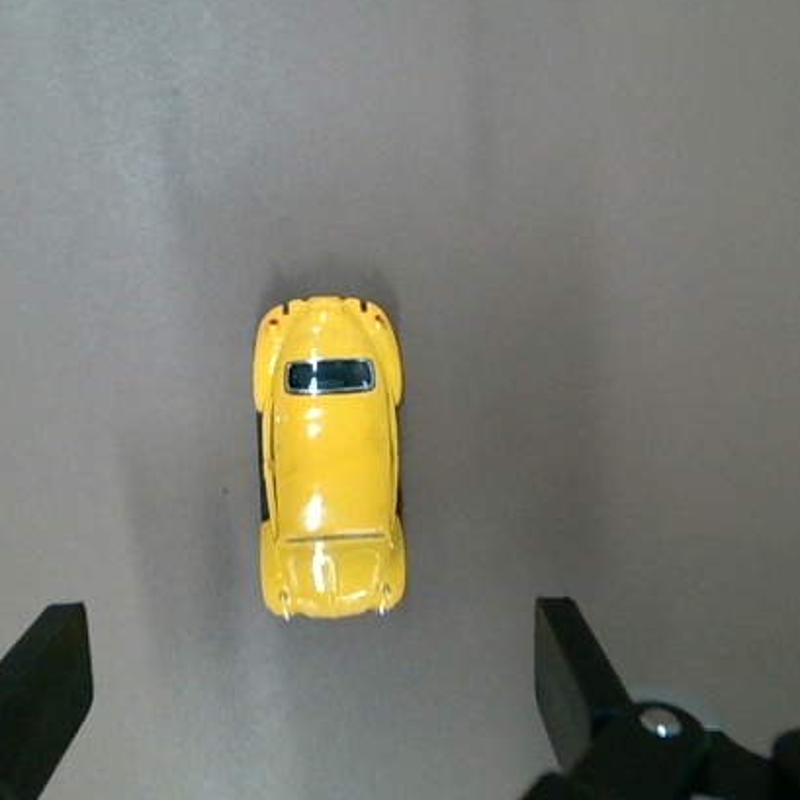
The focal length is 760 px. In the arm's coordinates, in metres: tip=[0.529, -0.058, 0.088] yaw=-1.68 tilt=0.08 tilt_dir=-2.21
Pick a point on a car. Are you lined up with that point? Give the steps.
Car: at (327, 484)
Spot straight below the gripper: (312, 506)
Offset right in the image ≈ 0.004 m
Offset up in the image ≈ 0.008 m
Image right, in the arm's axes = (cos(yaw), sin(yaw)) = (cos(-1.68), sin(-1.68)) = (-0.109, -0.994)
Image up, in the arm's axes = (-sin(yaw), cos(yaw)) = (0.994, -0.109)
Move = offset right × image right + offset up × image up = 0.004 × (-0.109, -0.994) + 0.008 × (0.994, -0.109) = (0.008, -0.005) m
Goal = tip + move = (0.529, -0.058) + (0.008, -0.005) = (0.537, -0.063) m
Distance to move = √(0.008² + (-0.005)²) = 0.009 m
Lined up (within 0.02 m)? 0.009 < 0.02, so yes
